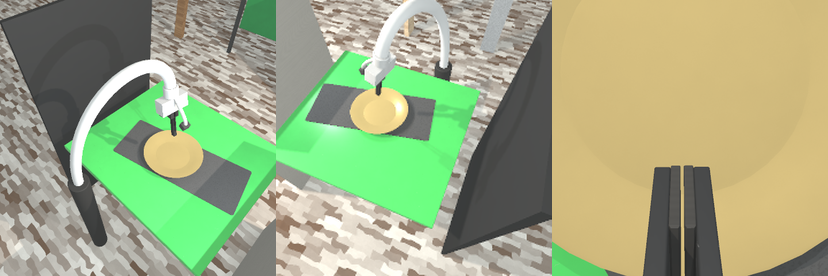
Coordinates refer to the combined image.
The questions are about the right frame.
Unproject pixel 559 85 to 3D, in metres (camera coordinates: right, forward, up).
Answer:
(-0.080, 0.217, 0.032)

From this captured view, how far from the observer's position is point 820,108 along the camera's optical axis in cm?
21.9

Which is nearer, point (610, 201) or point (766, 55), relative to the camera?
point (766, 55)

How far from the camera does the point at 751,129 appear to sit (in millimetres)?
226

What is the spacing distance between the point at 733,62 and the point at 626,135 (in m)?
0.080

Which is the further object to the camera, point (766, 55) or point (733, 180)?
point (733, 180)

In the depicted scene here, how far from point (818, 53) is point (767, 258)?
13.2 cm

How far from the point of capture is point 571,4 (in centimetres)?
20.2

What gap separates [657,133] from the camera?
22.7cm

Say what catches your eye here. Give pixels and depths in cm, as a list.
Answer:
- plate (682, 107): 22.2 cm

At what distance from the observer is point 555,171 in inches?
8.90

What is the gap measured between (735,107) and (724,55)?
1.27 inches

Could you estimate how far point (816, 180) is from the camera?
0.743 feet

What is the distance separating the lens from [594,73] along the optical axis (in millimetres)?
215

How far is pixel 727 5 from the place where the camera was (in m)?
0.204

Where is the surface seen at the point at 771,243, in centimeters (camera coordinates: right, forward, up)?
(5.3, 23.3, -6.9)

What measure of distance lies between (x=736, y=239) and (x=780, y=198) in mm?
39
